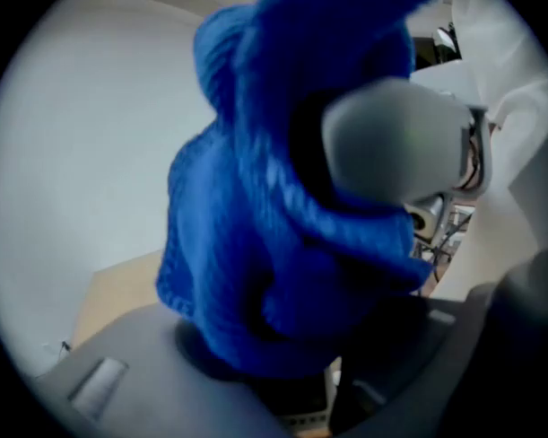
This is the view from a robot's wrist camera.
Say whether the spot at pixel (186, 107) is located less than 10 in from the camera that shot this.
No.

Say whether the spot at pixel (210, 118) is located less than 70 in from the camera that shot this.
Yes.

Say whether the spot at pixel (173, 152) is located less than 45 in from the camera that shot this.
Yes.

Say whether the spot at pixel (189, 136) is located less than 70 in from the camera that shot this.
Yes.

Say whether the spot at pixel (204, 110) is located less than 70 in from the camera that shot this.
Yes.

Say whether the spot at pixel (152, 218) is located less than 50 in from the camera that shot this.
Yes.

